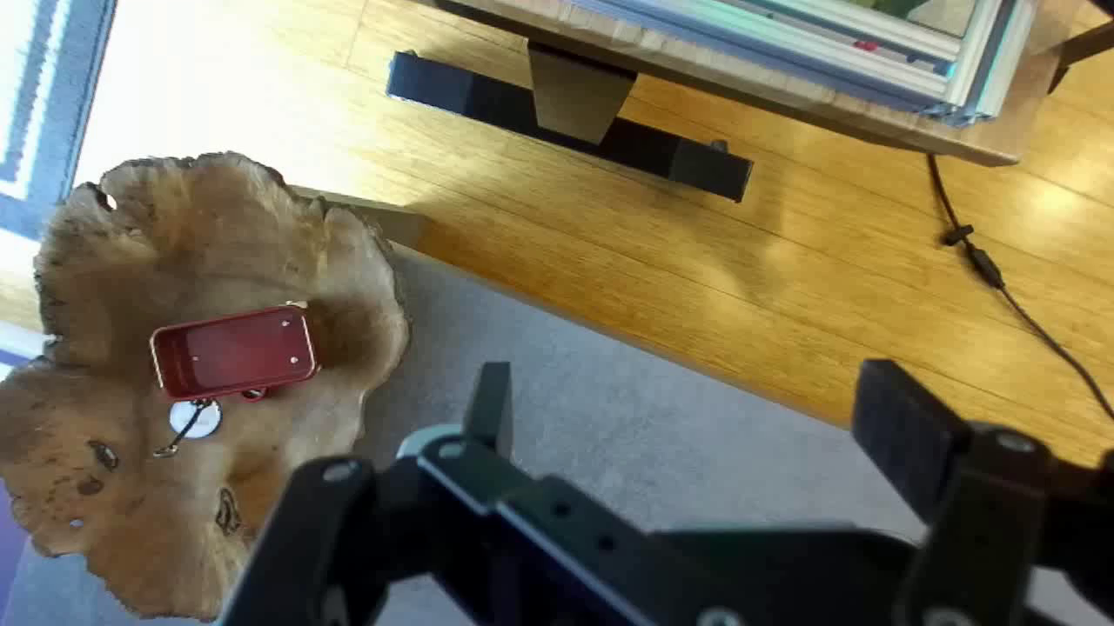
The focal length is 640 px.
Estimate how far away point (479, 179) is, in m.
1.171
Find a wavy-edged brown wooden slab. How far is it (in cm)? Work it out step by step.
Location: (296, 425)
Edges: (78, 555), (285, 182)
Apparent size = √((285 - 78)² + (555 - 182)²) = 427 px
Physical size ≈ 25.6 cm
Distance from the camera = focal length · physical size / apparent size = 640 · 25.6 / 427 = 38.4 cm
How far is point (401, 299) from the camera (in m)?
0.374
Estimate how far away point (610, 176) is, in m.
1.173
